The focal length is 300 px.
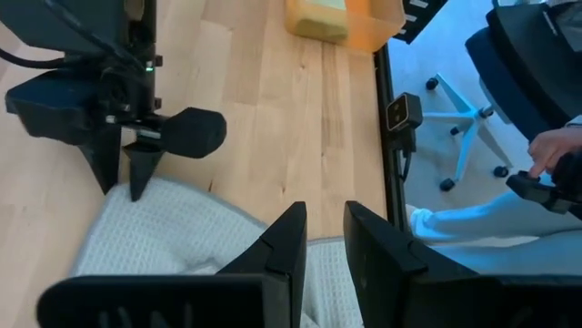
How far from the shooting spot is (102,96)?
21.8cm

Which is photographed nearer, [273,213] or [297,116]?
[273,213]

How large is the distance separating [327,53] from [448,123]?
4.279 ft

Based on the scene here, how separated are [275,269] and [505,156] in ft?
6.141

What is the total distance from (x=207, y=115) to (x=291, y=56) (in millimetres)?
229

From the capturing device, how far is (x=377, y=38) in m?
0.470

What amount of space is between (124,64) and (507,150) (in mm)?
1874

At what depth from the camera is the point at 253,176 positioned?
363mm

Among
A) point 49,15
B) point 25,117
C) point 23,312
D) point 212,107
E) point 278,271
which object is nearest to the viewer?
point 278,271

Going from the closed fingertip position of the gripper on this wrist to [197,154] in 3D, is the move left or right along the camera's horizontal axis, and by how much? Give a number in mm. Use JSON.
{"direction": "left", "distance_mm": 95}

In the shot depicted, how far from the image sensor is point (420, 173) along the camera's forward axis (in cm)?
141.7

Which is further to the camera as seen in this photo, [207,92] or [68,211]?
[207,92]

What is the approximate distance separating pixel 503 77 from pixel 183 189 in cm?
121.8

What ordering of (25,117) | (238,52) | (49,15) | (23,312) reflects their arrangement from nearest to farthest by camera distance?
(49,15) → (25,117) → (23,312) → (238,52)

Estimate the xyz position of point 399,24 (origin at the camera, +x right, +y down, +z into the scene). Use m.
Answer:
(0.162, -0.218, 0.447)

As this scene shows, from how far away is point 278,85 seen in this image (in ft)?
1.387

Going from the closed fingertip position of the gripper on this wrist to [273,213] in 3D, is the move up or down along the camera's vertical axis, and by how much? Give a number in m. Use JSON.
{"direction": "down", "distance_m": 0.037}

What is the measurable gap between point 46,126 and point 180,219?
15.0cm

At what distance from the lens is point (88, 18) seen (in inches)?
6.93

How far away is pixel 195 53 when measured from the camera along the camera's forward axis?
1.322 feet

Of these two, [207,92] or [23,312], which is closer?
[23,312]

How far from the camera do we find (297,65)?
44.6 centimetres

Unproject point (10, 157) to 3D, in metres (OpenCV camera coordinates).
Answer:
(-0.288, -0.010, 0.297)

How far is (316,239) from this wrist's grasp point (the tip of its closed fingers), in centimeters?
25.8

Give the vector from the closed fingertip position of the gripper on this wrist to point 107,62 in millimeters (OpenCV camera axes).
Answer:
(-149, -97, 108)

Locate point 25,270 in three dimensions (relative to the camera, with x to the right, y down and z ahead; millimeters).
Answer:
(-247, 95, 269)

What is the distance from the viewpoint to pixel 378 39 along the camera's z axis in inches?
18.52
